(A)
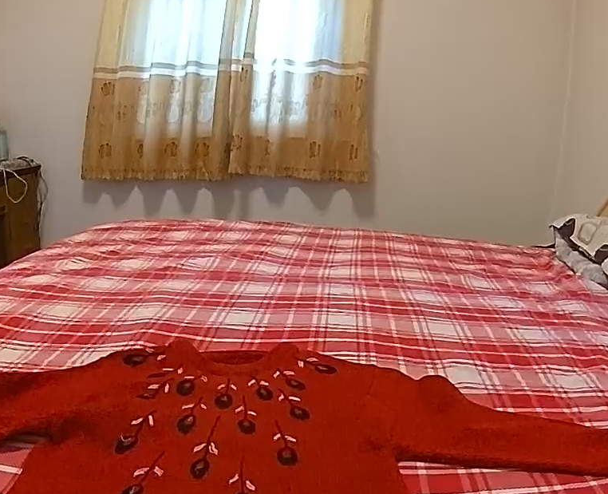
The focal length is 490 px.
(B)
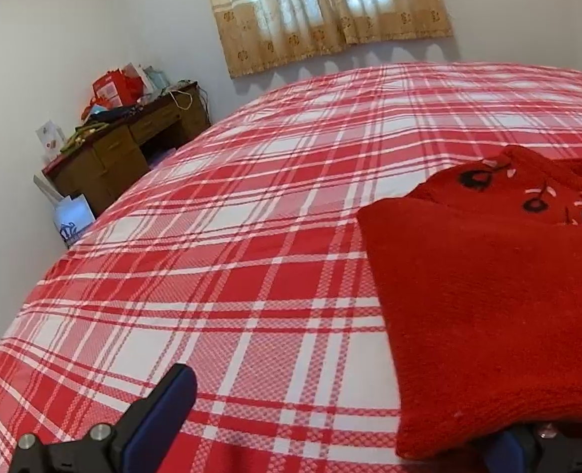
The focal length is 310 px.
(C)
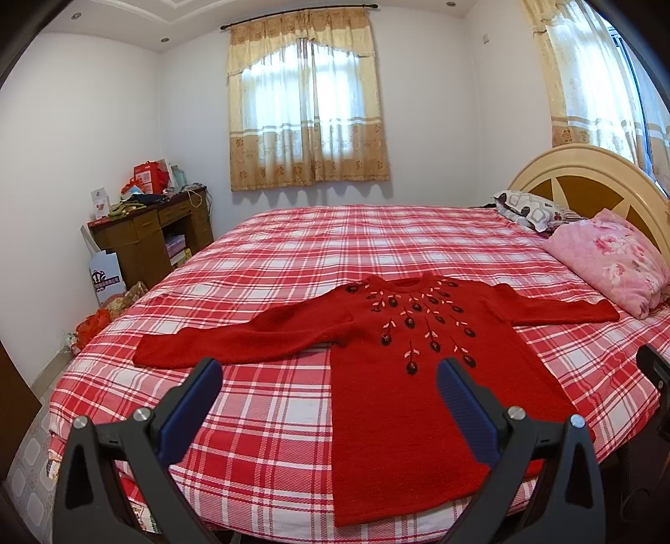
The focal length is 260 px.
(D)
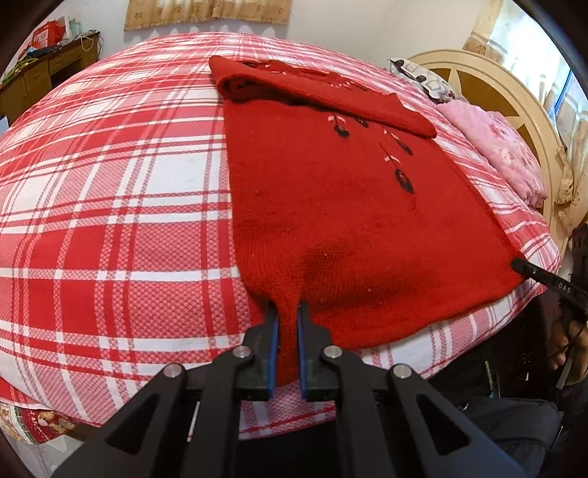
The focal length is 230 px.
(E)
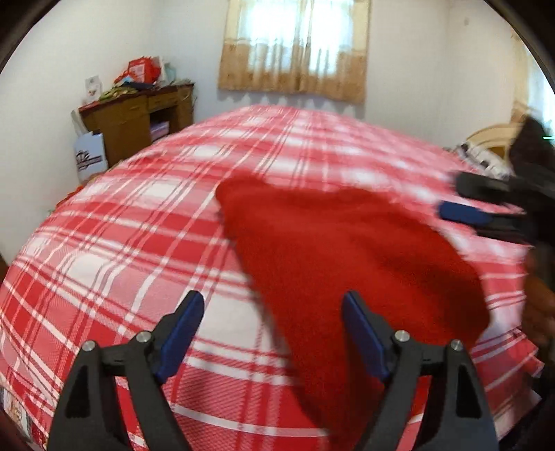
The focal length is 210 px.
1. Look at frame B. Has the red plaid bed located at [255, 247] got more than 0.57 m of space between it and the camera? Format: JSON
{"answer": false}
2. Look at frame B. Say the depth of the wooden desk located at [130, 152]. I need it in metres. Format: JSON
{"answer_m": 1.52}
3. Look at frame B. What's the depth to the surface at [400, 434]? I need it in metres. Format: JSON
{"answer_m": 0.08}
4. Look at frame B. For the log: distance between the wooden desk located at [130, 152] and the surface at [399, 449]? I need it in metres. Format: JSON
{"answer_m": 1.81}
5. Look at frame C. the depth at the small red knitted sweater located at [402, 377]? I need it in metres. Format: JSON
{"answer_m": 0.34}
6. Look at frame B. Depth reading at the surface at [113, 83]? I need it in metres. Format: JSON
{"answer_m": 1.66}
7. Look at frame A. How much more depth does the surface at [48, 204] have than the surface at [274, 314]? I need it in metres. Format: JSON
{"answer_m": 1.74}
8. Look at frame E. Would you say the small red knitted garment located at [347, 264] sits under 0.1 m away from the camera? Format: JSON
{"answer": false}
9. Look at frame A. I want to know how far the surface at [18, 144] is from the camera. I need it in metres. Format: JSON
{"answer_m": 2.47}
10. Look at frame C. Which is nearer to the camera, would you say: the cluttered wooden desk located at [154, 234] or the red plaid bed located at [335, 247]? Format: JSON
{"answer": "red plaid bed"}
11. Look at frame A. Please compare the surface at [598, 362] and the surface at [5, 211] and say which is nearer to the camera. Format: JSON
{"answer": "surface at [598, 362]"}
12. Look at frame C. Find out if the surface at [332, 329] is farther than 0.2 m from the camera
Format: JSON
{"answer": true}
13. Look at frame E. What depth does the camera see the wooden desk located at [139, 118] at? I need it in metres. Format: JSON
{"answer_m": 1.21}
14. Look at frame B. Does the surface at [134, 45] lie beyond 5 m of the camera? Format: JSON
{"answer": false}
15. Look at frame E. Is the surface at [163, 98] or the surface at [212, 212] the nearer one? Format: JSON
{"answer": "surface at [212, 212]"}
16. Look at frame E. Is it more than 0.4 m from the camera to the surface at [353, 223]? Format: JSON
{"answer": false}
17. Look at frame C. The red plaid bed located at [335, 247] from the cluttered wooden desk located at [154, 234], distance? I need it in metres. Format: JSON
{"answer_m": 1.54}
